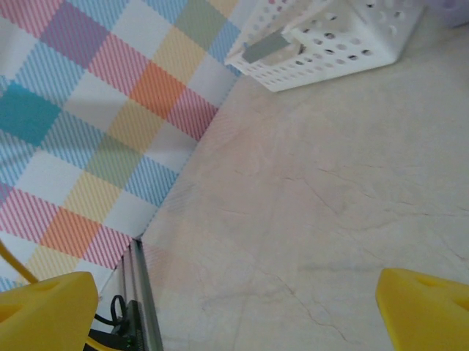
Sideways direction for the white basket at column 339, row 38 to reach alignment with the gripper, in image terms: left.
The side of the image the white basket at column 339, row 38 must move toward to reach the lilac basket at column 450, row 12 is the right.
